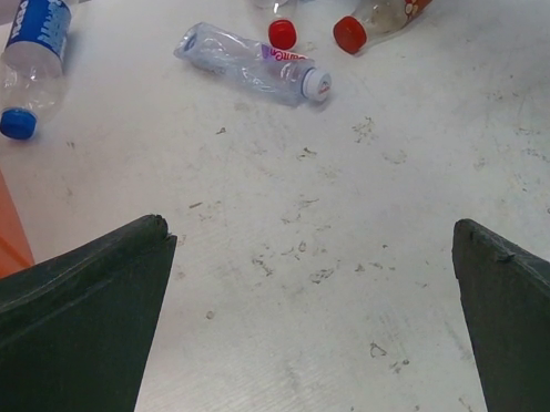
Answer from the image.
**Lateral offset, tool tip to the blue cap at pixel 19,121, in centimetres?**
left 30.0

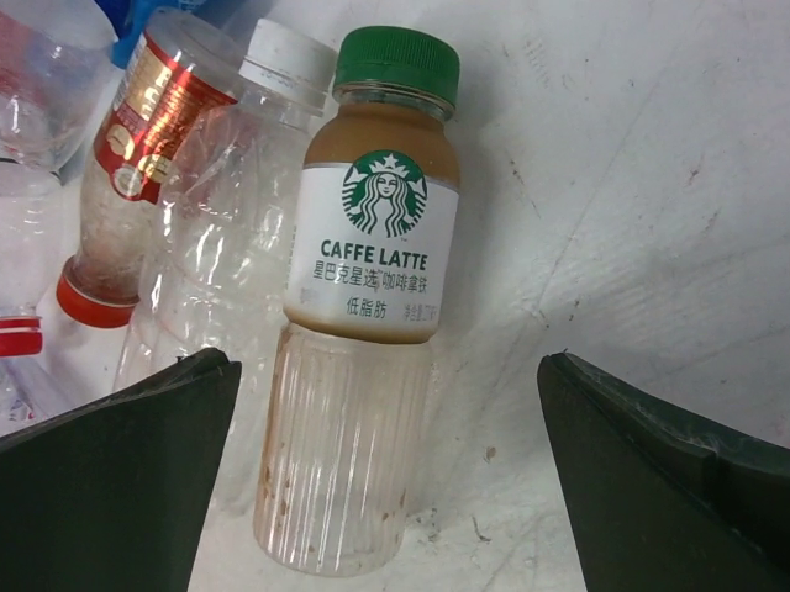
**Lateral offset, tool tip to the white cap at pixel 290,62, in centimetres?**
left 3.3

